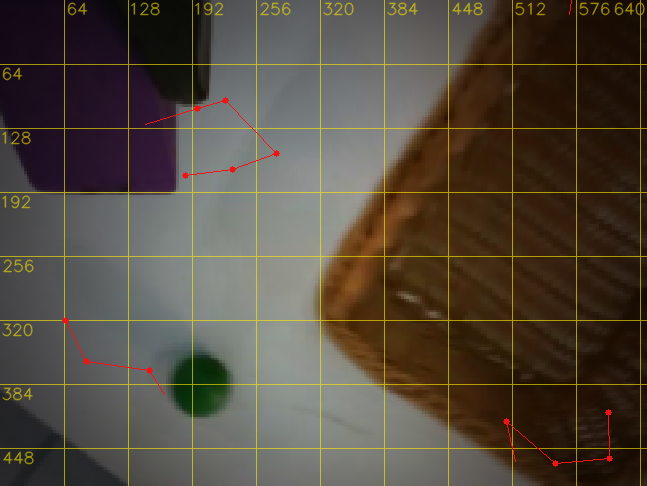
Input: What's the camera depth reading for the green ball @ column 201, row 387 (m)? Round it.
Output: about 0.44 m
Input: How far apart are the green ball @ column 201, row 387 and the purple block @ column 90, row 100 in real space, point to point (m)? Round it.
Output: about 0.36 m
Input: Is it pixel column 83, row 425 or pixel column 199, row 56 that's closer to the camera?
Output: pixel column 199, row 56
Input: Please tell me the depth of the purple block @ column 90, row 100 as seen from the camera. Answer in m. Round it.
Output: about 0.11 m
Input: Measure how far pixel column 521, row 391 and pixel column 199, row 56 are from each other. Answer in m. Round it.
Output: about 0.39 m
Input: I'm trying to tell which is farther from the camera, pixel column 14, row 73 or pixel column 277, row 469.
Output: pixel column 277, row 469
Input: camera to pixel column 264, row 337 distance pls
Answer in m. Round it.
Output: about 0.46 m
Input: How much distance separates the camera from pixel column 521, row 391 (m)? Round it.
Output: about 0.43 m
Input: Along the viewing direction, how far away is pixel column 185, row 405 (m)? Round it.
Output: about 0.44 m
